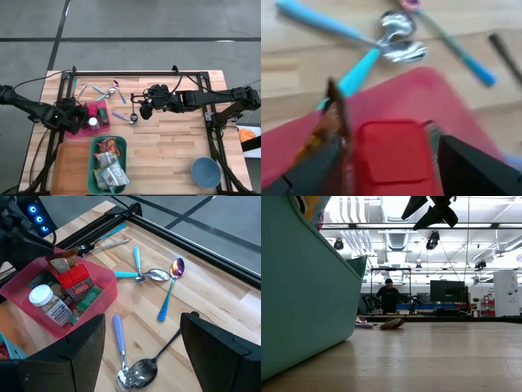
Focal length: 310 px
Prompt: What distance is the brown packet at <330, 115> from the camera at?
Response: 15.2 cm

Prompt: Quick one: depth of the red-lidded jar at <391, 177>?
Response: 16.5 cm

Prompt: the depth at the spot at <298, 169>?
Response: 7.7 cm

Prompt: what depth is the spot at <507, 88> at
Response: 36.2 cm

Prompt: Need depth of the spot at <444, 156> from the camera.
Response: 10.1 cm

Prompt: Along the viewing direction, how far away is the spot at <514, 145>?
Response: 32.4 cm

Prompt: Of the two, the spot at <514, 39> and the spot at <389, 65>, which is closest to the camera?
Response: the spot at <389, 65>

